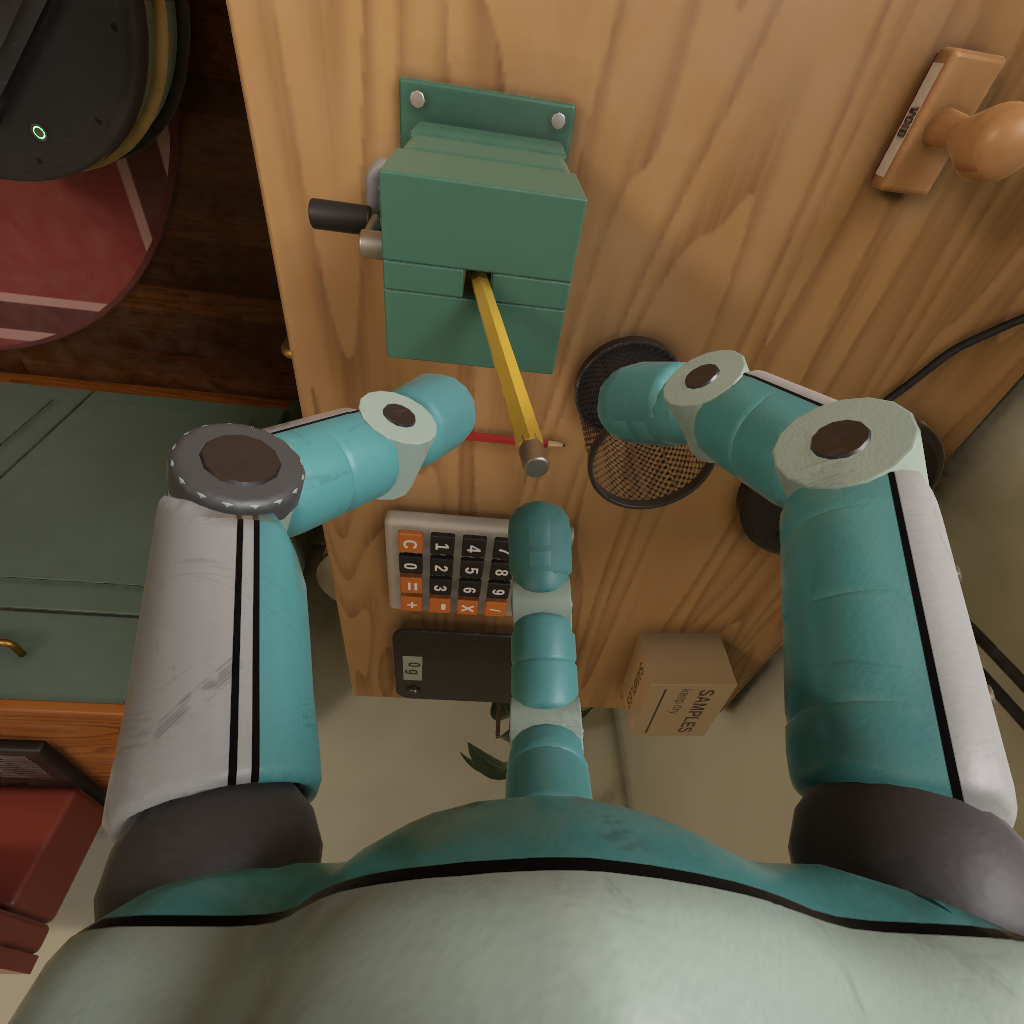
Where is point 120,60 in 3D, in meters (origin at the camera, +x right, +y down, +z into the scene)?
(-0.547, -0.630, 0.722)

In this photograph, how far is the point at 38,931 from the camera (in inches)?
31.90

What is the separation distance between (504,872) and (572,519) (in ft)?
1.583

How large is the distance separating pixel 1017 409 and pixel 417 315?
48.8cm

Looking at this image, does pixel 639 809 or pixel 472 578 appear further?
pixel 639 809

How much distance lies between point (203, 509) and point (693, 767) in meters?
1.018

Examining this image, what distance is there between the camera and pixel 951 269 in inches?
13.59

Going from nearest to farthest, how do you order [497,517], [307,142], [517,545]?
[517,545]
[307,142]
[497,517]

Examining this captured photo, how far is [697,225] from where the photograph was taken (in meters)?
0.325

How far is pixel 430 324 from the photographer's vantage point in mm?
234

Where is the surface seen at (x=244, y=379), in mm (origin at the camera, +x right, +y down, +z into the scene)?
(-697, -345, 1348)

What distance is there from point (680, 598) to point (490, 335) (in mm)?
486

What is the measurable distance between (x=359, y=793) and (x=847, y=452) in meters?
1.315

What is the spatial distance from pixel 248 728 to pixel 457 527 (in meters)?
0.430

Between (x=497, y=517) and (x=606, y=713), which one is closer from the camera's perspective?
(x=497, y=517)

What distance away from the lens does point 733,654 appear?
683 mm

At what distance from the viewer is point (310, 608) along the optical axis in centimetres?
147.8

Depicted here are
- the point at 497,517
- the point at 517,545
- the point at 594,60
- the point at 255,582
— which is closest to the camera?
the point at 255,582

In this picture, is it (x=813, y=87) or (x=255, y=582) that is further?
(x=813, y=87)

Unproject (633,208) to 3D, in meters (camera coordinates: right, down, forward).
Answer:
(0.075, -0.187, 0.318)

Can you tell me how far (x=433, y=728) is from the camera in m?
1.278

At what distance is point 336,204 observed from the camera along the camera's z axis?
255 mm

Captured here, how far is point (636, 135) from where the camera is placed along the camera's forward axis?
0.960ft
